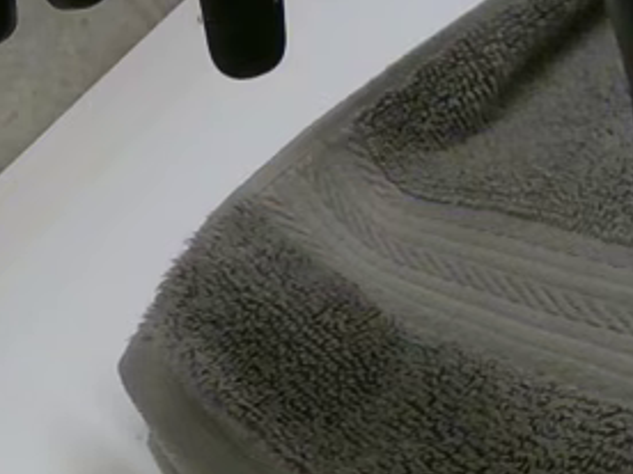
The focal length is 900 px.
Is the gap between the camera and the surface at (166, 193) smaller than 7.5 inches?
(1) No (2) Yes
1
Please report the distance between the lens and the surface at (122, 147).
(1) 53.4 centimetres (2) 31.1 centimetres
1
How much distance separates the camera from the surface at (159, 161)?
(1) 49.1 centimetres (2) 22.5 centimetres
1
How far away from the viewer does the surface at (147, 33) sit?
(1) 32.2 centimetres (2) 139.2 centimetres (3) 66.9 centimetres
3
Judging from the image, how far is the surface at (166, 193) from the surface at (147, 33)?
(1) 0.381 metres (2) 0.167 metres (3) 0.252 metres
3
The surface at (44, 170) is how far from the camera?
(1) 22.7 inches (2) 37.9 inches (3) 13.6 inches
1
